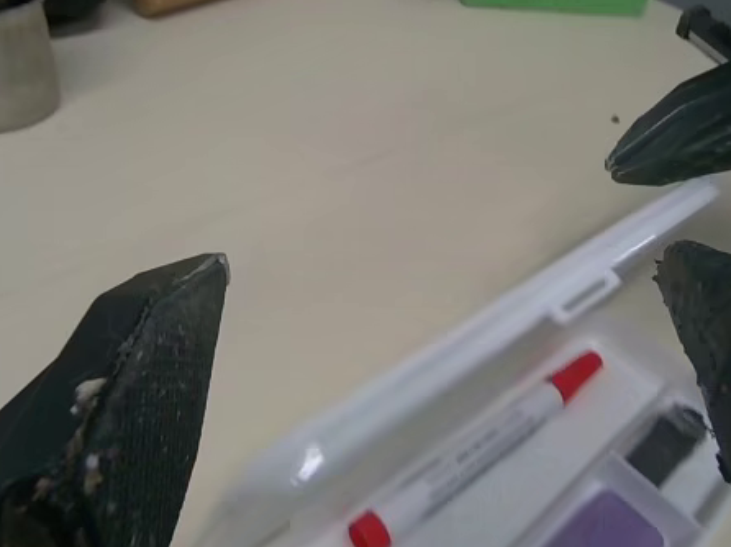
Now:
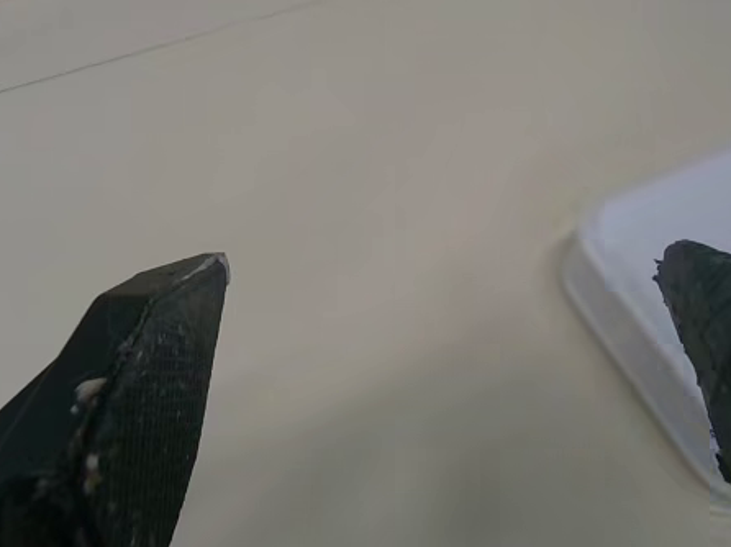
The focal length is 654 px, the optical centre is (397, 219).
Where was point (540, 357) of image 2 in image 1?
out of view
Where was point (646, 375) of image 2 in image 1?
out of view
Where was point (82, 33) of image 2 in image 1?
out of view
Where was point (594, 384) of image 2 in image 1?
out of view
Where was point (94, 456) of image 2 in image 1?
on the gripper
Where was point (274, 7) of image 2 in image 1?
out of view
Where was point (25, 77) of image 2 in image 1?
out of view
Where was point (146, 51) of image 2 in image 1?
out of view
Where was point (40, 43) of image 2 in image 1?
out of view
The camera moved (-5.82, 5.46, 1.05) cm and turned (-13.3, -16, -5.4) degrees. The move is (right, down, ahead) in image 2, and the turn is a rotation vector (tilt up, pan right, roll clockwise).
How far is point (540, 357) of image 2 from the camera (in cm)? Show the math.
Same point in image 1: out of view, so can't triangulate
Depth ≈ 18.7 cm
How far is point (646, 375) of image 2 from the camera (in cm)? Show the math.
Same point in image 1: out of view, so can't triangulate
Depth ≈ 18.2 cm
